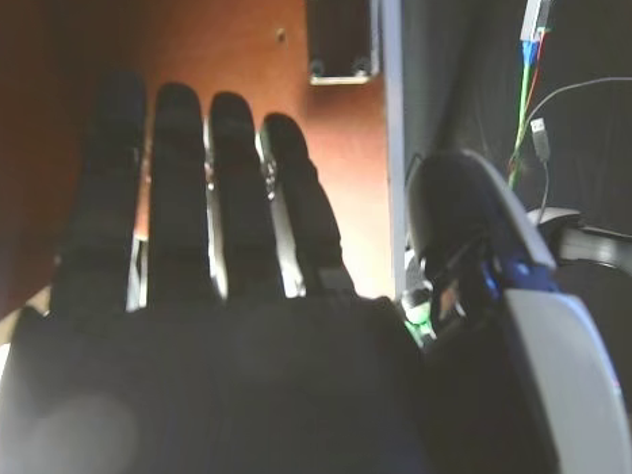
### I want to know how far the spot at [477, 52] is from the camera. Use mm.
~824 millimetres.

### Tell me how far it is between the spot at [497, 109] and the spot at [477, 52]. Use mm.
~121 millimetres.

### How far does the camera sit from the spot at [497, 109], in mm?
~868 millimetres.

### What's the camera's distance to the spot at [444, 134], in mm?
~894 millimetres.

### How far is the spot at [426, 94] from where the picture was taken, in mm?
~861 millimetres.

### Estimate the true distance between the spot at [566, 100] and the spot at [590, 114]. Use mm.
~68 millimetres.

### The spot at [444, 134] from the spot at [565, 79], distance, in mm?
~271 millimetres.

